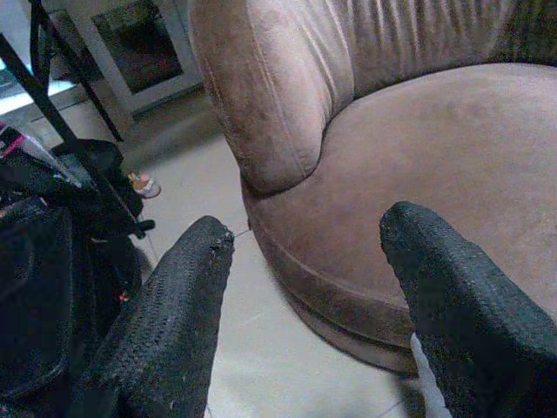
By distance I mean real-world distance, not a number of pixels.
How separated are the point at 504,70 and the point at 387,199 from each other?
395mm

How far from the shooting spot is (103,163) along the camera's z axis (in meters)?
1.03

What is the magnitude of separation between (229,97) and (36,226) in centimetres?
72.1

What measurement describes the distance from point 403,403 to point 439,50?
0.67 metres

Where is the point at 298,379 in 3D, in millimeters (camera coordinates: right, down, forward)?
(34, 347, 719)

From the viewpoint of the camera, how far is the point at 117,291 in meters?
0.88

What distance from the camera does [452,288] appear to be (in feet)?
0.23

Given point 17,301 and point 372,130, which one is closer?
point 372,130

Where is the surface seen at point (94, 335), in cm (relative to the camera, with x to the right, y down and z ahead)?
(-37.6, 25.6, 71.1)

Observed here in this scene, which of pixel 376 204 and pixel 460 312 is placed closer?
pixel 460 312

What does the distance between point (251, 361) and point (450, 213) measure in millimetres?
534

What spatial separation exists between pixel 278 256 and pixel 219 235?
472mm

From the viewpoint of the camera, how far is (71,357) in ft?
2.06

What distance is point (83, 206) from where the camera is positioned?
97.6cm

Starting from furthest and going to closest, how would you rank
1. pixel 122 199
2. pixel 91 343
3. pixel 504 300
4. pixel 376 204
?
pixel 122 199 → pixel 91 343 → pixel 376 204 → pixel 504 300

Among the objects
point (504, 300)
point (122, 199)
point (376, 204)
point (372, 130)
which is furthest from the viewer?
point (122, 199)

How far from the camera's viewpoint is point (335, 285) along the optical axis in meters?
0.48

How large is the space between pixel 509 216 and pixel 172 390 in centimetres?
46.9

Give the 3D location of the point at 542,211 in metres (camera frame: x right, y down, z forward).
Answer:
(0.312, 0.003, 0.422)

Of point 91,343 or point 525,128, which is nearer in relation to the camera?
point 525,128

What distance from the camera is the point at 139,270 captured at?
3.002 feet

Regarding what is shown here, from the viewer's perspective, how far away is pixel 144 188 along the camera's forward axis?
1.16m

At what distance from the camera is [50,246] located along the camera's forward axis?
82.4 centimetres
